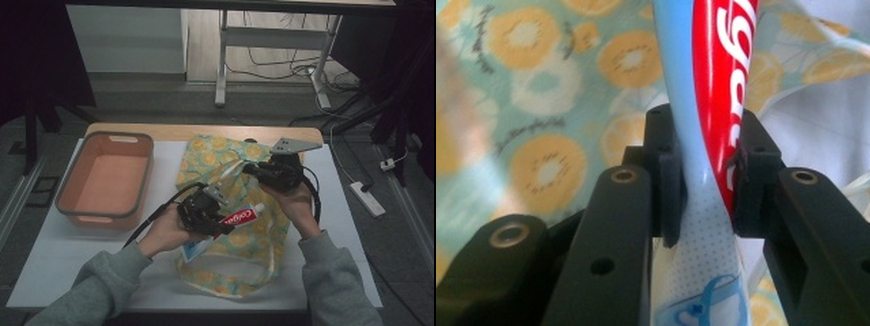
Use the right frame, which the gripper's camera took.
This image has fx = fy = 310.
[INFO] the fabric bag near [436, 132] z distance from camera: 19.6 cm
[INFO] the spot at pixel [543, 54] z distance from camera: 21.4 cm
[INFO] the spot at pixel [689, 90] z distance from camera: 8.9 cm
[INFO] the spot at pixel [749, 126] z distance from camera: 10.1 cm
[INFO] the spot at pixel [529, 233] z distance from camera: 6.4 cm
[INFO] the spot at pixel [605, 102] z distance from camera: 20.7 cm
